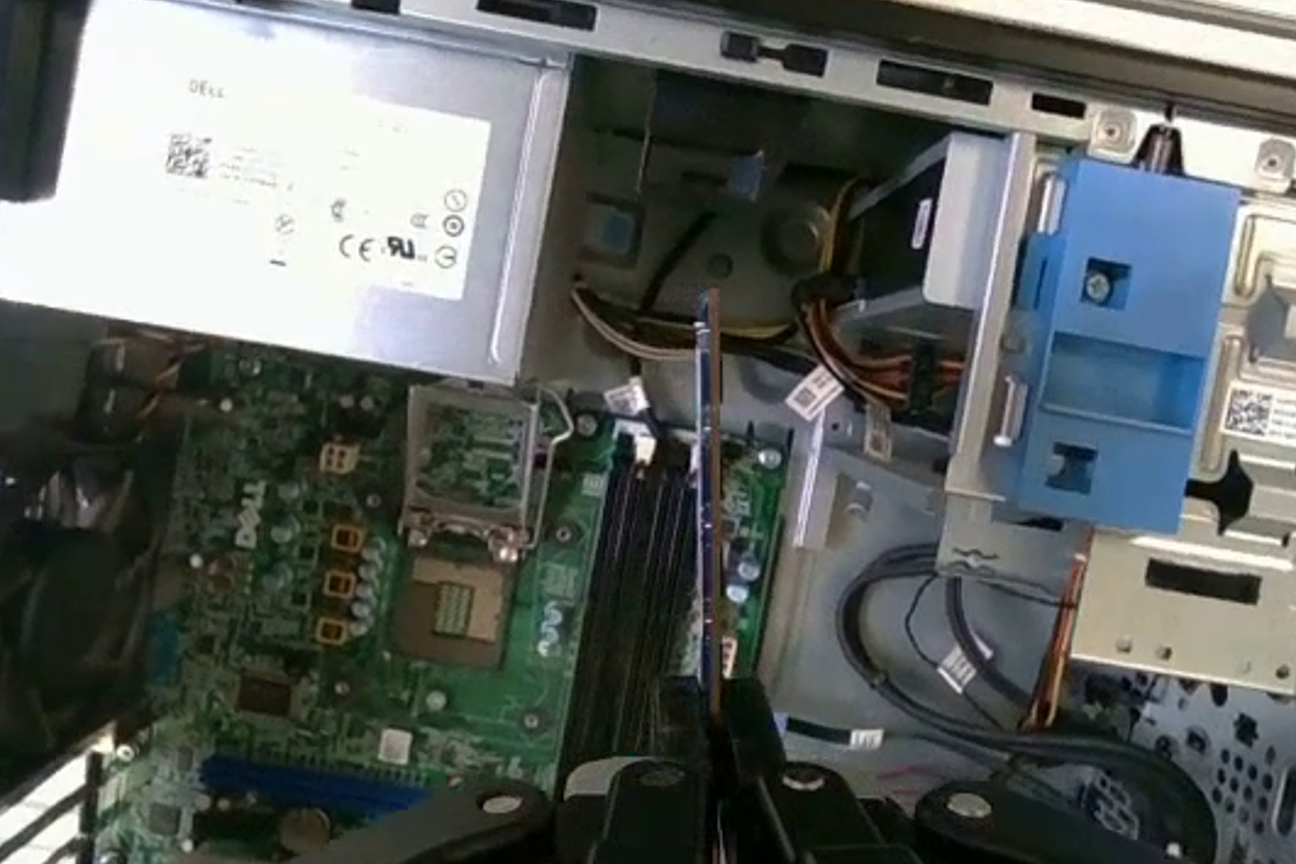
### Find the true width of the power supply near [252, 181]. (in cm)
7.5

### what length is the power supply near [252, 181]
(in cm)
11.4

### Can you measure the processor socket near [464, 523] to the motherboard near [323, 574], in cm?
6.0

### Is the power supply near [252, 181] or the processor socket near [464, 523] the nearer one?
power supply

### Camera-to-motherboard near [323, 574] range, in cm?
37.5

